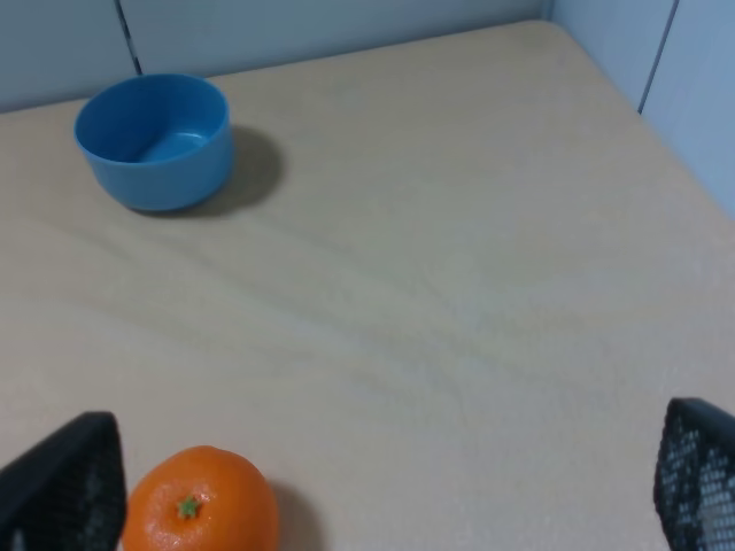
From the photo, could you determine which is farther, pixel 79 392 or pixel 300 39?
pixel 300 39

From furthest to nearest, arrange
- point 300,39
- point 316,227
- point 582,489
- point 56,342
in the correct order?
1. point 300,39
2. point 316,227
3. point 56,342
4. point 582,489

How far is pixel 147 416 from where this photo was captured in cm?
42.9

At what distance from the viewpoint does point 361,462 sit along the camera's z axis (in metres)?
0.407

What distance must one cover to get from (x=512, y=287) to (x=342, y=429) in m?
0.161

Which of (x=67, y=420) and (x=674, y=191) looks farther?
(x=674, y=191)

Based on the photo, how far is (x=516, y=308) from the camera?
1.575 feet

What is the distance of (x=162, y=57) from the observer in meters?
0.653

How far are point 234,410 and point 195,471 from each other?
9.1 cm

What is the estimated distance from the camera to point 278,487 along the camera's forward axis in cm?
39.8

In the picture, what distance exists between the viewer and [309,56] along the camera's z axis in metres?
0.695

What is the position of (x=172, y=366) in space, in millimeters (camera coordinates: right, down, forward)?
(-127, 58, 451)

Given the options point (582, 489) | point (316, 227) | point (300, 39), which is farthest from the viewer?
point (300, 39)

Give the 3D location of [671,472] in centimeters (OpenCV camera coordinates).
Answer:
(4.6, 3.0, 10.8)

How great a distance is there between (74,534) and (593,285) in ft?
1.468

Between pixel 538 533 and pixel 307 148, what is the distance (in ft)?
1.172

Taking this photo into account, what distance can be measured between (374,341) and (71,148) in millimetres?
325

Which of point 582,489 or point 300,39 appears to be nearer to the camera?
point 582,489

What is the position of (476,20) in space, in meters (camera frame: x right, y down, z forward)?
(0.108, -0.262, 0.720)

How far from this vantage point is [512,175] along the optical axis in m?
0.570

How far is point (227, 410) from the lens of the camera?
16.95 inches

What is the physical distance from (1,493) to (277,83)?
2.013ft

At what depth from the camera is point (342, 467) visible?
40.5 cm
